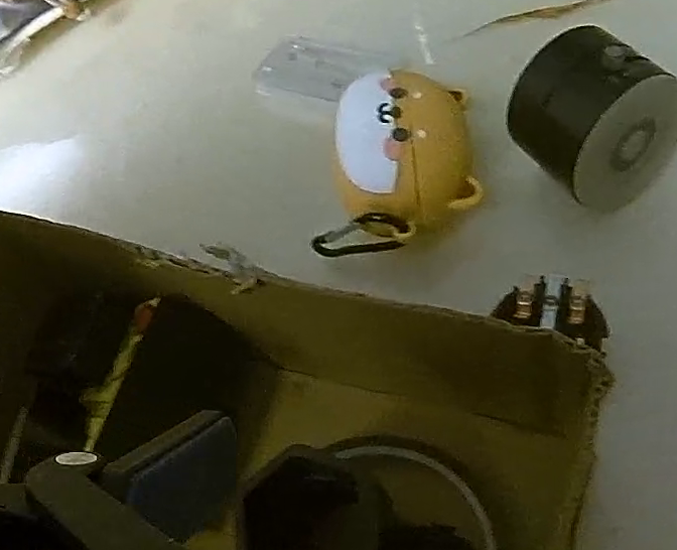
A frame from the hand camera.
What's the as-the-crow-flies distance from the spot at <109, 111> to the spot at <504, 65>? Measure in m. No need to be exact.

~0.21 metres

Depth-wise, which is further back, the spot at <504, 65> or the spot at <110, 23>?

The spot at <110, 23>.

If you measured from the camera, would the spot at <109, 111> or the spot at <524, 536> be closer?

The spot at <524, 536> is closest.

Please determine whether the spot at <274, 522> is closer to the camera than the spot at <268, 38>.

yes

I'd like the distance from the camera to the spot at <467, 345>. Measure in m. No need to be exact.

Around 0.20 metres.

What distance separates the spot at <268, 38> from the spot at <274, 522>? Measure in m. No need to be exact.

Straight line: 0.26 metres.

